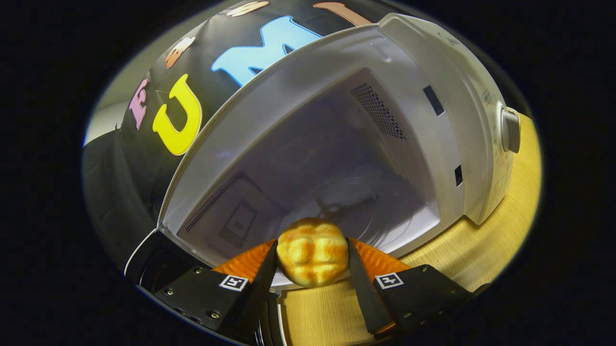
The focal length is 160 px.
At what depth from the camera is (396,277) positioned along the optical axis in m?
0.060

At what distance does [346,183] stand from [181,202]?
25.2 centimetres

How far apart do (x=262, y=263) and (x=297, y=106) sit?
120 mm

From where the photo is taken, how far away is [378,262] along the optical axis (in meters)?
0.087

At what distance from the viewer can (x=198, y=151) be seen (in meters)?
0.089

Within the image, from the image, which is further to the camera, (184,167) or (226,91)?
(226,91)

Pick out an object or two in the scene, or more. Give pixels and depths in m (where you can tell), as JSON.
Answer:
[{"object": "control knob", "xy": [510, 130]}, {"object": "golden-brown bread roll", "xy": [311, 251], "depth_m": 0.107}, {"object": "round glass turntable", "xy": [366, 202]}, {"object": "light wooden table", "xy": [481, 249]}, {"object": "door", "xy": [149, 262]}, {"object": "white microwave", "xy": [447, 111]}]

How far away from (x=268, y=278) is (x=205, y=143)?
0.382 feet

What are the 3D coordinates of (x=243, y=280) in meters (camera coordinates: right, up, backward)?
(-0.037, -0.063, -0.062)

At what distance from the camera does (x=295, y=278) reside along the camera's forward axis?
98mm

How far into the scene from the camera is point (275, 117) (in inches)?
3.28

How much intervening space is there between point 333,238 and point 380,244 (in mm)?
77

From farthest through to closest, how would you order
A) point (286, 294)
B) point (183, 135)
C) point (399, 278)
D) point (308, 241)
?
1. point (183, 135)
2. point (286, 294)
3. point (308, 241)
4. point (399, 278)

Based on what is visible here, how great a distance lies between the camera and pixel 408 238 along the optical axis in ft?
0.440

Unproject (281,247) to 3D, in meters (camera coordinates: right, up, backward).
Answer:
(-0.025, -0.064, -0.116)

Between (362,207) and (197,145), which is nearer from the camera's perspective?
(197,145)

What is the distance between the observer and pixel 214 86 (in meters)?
0.339

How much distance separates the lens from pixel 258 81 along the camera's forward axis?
6.9 cm
